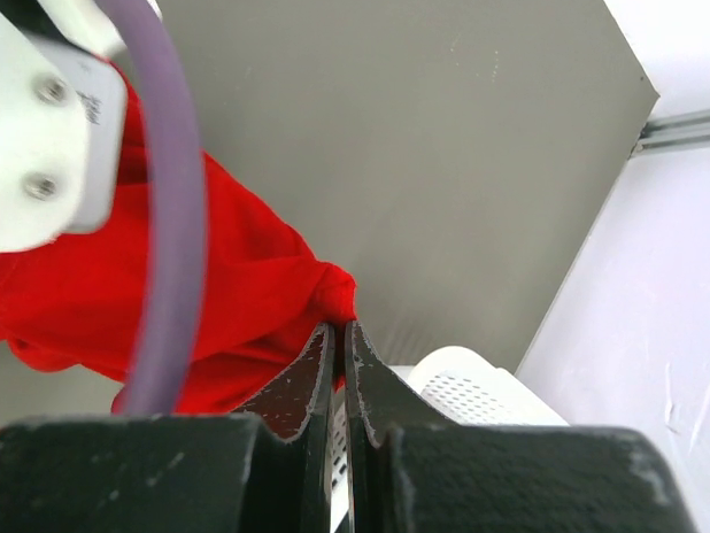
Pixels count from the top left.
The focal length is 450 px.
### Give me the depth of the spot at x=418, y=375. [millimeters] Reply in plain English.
I'd estimate 269 millimeters.

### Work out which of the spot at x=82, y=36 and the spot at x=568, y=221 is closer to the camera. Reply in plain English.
Looks like the spot at x=82, y=36.

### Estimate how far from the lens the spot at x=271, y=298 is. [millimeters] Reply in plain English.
I'd estimate 169 millimeters.

